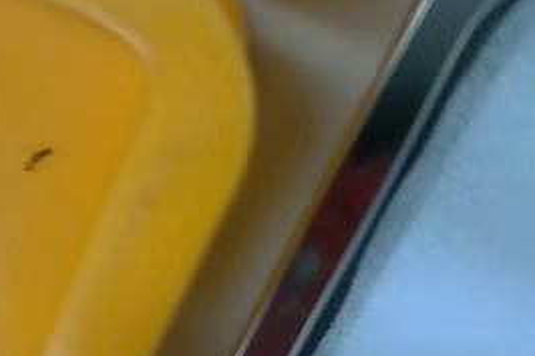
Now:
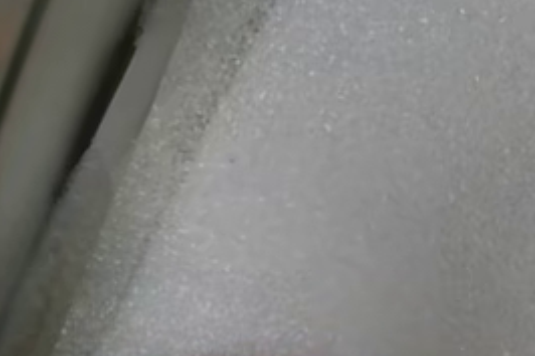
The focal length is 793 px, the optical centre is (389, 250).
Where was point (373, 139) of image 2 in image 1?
[446, 304]
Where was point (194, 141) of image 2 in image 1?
[361, 309]
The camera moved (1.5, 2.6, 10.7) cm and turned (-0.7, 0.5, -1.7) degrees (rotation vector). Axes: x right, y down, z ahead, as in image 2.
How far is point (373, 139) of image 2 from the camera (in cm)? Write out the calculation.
In image 1: (446, 304)
Lens distortion: small
With the camera's turn undone = (446, 304) rotated by (0.7, -0.5, 1.7) degrees = (438, 296)
Parallax in y = 296 - 139 = 157 px
Pixels from centre = 296 - 250 = 46 px
Depth = (focal length * move down - pixels from centre * move ahead) / parallax = (793 * 2.6 - 46 * 10.7) / 157 = (2061.8 - 492.2) / 157 = 1569.6 / 157 = 10.0 cm
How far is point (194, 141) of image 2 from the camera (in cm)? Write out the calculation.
In image 1: (361, 309)
Lens distortion: small
With the camera's turn undone = (361, 309) rotated by (0.7, -0.5, 1.7) degrees = (353, 298)
Parallax in x = 353 - 194 = 159 px
Pixels from centre = 353 - 389 = -36 px
Depth = (focal length * move right - pixels from centre * move ahead) / parallax = (793 * 1.5 - (-36) * 10.7) / 159 = (1189.5 - (-385.2)) / 159 = 1574.7 / 159 = 9.9 cm
